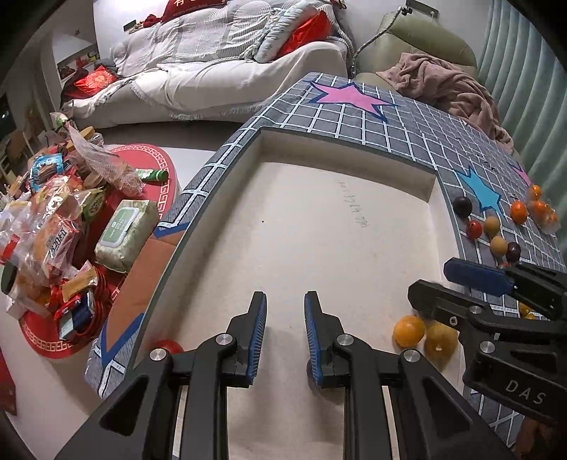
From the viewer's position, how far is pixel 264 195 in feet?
0.663

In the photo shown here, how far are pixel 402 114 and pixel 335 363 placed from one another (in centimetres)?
49.5

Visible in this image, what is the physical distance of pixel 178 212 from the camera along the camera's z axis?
184 millimetres

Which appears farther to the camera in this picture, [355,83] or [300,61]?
[300,61]

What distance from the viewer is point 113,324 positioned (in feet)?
0.405

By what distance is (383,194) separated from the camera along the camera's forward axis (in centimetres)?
21.2

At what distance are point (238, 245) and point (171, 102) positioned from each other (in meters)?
1.324

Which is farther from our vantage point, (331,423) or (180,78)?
(180,78)

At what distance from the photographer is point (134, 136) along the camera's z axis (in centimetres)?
129.5

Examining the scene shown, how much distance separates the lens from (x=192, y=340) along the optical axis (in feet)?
0.421

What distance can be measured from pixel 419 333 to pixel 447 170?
0.897 ft

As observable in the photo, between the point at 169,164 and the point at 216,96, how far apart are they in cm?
64.7

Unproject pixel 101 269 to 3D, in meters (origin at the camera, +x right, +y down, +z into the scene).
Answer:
(-0.395, 0.058, 0.343)

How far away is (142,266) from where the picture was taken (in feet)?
0.504

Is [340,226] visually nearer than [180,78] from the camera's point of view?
Yes

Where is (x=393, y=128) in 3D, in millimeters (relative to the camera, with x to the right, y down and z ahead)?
(187, -198, 311)

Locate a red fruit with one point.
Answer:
(169, 346)

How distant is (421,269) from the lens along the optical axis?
0.540 ft
